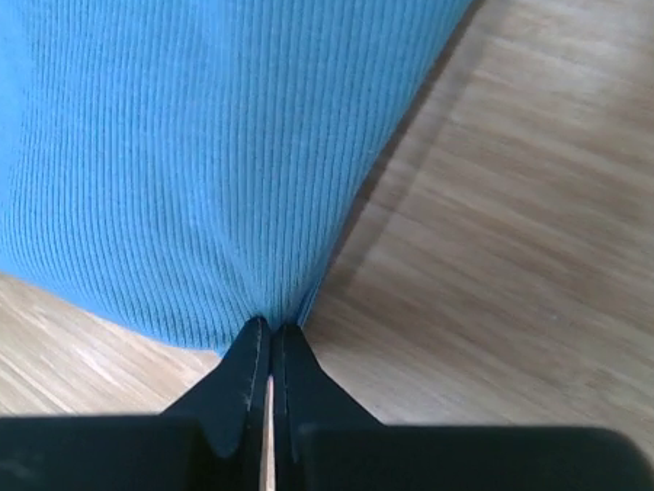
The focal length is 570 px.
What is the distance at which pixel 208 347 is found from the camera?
153 millimetres

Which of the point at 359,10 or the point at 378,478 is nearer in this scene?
the point at 378,478

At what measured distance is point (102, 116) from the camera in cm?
14.4

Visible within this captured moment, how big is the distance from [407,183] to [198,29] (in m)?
0.059

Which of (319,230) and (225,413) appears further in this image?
(319,230)

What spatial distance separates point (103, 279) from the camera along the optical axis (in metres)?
0.156

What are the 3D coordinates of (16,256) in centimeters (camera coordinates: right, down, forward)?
(-9.4, 0.3, 16.5)

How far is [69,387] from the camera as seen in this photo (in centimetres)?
21.6

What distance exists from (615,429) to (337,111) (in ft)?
0.283

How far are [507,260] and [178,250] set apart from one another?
8.0cm

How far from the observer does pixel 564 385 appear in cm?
12.0

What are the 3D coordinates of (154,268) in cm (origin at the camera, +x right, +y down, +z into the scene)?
(-4.6, 0.6, 14.9)

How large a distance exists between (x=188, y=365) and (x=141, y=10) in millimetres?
103

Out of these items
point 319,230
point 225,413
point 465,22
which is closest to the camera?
point 225,413

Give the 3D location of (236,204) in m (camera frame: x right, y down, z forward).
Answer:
(-0.021, -0.010, 0.133)

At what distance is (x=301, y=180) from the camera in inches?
4.99

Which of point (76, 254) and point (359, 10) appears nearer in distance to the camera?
point (359, 10)

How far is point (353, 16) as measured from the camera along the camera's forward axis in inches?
4.41

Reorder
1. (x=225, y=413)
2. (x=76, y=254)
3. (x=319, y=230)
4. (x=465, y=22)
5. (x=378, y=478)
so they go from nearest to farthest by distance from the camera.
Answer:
(x=378, y=478), (x=225, y=413), (x=465, y=22), (x=319, y=230), (x=76, y=254)

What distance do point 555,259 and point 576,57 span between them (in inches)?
1.46

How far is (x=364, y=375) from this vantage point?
14.4 centimetres

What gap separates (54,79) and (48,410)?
14.8 centimetres

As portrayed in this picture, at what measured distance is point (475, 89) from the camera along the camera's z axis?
0.111 meters
